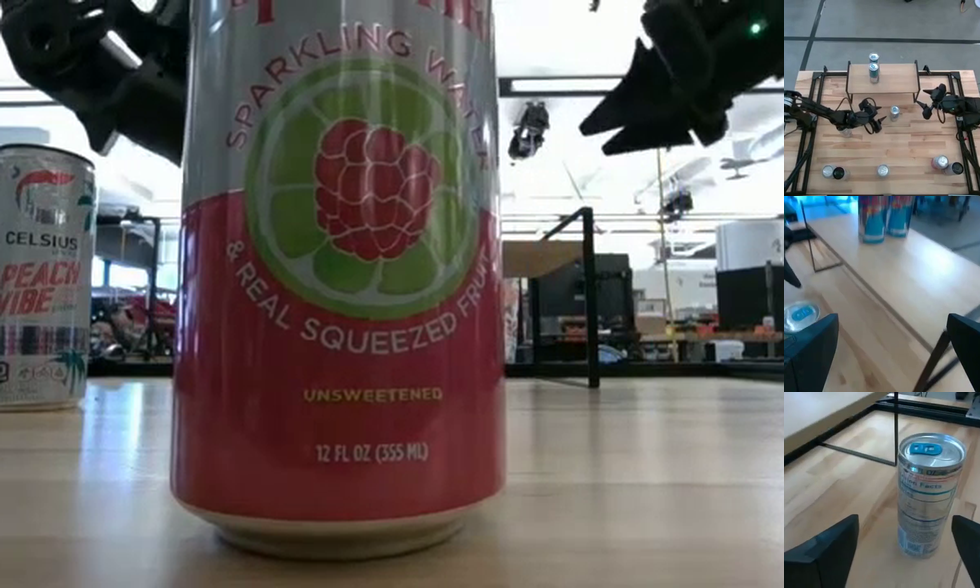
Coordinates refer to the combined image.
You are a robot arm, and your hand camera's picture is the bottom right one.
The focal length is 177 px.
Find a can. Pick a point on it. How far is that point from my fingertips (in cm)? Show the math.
Where the fingertips would meet: at (905, 522), depth ≈ 11.0 cm
Can: at (929, 495), depth ≈ 14.2 cm
Forward = object depth − fingertip depth = 14.2 − 11.0 = 3.2 cm
Right of the fingertips ≈ 2.2 cm
Down from the fingertips ≈ -1.6 cm
Total distance = √(forward² + right² + down²) = √(3.2² + 2.2² + (-1.6)²) = 4.2 cm
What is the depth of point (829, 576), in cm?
6.7
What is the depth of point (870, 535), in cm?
23.9
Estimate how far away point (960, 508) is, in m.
0.265
